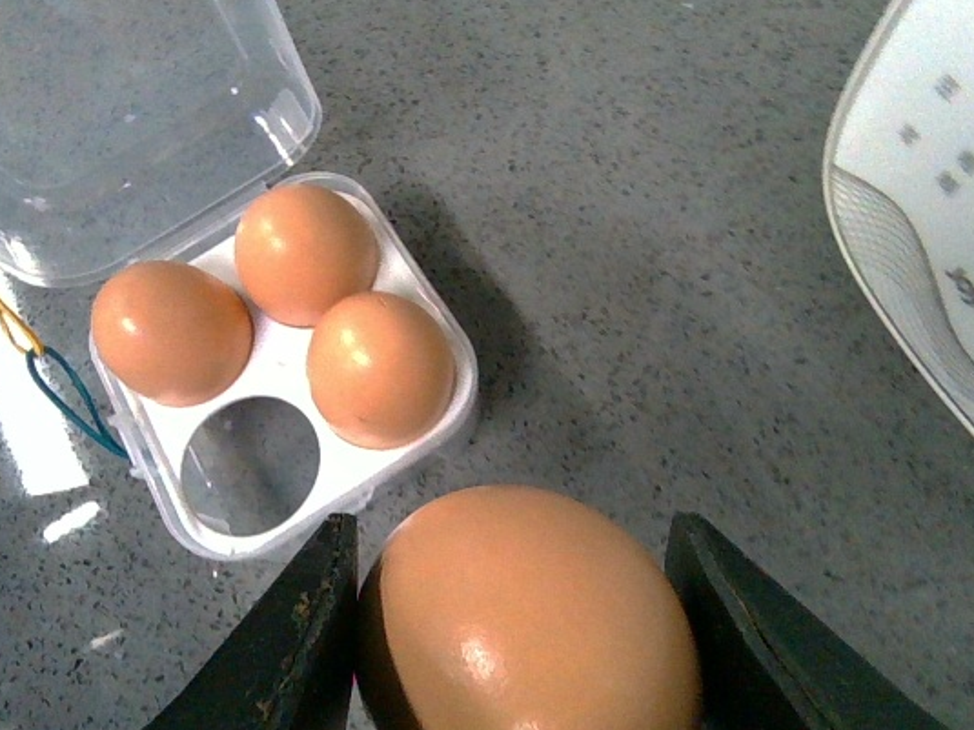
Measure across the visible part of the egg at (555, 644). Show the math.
Actual size ≈ 3.9 cm
Edge pixels: (359, 644), (694, 644)
Size in the image = 694 − 359 = 335 px
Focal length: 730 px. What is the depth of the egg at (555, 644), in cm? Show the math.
Distance from the camera = focal length × actual size ÷ size in the image = 730 × 3.9 ÷ 335 = 8.5 cm
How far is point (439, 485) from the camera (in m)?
0.233
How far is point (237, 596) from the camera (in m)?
0.231
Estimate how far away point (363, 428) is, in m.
0.196
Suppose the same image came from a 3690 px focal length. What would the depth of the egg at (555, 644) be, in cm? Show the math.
Distance from the camera = focal length × actual size ÷ size in the image = 3690 × 3.9 ÷ 335 = 43.0 cm
